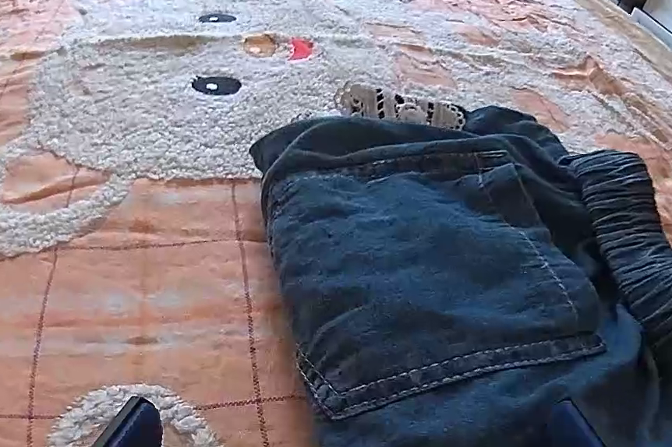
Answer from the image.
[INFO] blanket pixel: [41, 259]
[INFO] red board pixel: no red board in this image
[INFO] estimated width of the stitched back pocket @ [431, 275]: 95 mm
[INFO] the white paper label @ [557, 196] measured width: not in the image
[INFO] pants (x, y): [454, 306]
